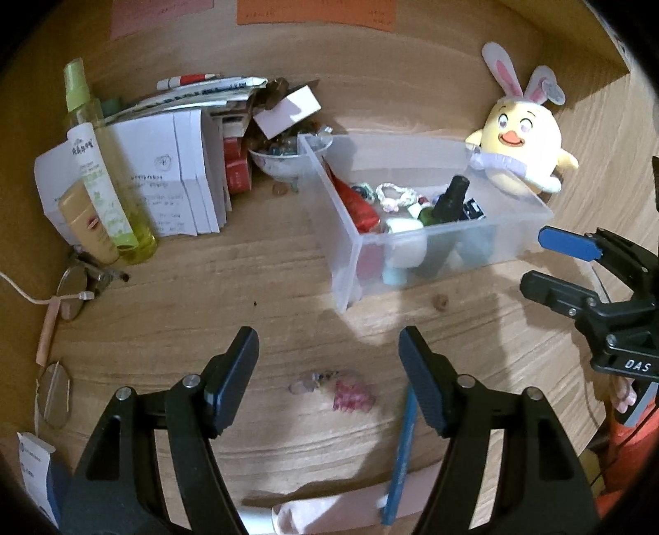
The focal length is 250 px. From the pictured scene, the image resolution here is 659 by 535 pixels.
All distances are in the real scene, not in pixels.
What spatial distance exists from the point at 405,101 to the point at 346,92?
0.324 feet

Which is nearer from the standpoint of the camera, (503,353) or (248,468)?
(248,468)

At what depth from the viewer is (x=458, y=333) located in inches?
7.47

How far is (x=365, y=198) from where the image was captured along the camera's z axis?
0.908ft

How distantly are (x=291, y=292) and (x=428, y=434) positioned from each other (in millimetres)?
156

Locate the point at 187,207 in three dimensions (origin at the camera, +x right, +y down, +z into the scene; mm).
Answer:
(-138, -57, 213)

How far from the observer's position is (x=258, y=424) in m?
0.14

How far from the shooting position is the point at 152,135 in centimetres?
15.1

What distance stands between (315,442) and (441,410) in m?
0.11

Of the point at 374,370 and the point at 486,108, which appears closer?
the point at 374,370

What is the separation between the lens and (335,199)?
0.16 metres

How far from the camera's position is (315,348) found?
7.02 inches

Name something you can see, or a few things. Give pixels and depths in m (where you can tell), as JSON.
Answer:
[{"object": "dark bottle", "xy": [451, 202], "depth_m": 0.171}, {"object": "pink keychain charm", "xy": [352, 395], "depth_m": 0.155}, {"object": "yellow-green spray bottle", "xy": [101, 165]}, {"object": "blue pen", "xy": [402, 449], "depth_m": 0.120}]

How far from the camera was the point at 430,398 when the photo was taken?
0.246 ft

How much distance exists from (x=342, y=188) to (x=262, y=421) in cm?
19.1

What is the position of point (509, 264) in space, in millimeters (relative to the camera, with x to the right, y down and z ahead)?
(214, -1, 246)

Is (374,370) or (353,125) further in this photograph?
(353,125)

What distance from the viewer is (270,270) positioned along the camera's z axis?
222 millimetres
